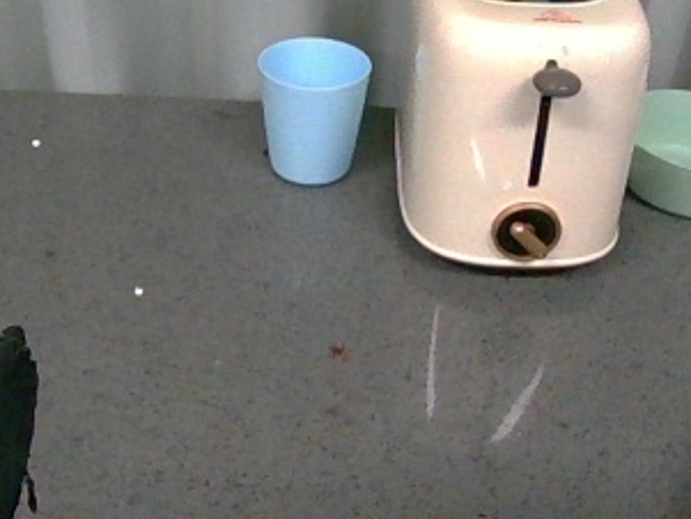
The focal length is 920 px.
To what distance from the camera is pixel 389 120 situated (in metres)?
0.73

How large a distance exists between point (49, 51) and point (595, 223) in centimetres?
45.8

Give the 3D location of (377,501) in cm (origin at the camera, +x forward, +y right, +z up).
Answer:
(43.7, 1.5, -11.1)

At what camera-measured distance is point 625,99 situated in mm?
498

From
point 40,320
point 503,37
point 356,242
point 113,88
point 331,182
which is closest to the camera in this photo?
point 503,37

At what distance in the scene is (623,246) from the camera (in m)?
0.61

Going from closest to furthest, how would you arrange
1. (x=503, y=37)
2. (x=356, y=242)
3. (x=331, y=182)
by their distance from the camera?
(x=503, y=37), (x=356, y=242), (x=331, y=182)

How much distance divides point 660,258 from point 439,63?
21.0 centimetres

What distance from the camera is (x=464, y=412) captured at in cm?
48.4

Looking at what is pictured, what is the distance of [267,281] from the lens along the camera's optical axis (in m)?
0.56

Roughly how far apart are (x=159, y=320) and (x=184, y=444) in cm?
9.5

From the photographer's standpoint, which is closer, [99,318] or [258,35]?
[99,318]

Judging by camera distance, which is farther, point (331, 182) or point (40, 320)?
point (331, 182)

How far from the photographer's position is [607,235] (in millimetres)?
562

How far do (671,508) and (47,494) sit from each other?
0.29 m

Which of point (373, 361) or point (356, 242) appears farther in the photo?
point (356, 242)

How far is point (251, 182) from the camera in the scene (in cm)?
65.3

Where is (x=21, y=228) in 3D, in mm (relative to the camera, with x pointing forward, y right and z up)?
(595, -212, 21)

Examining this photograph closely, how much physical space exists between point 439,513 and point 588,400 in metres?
0.11

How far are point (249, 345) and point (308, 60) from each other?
0.24 m

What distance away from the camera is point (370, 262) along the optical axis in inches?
22.88

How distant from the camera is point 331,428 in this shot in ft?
1.55

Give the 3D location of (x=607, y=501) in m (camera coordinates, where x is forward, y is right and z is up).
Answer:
(0.443, 0.122, -0.112)
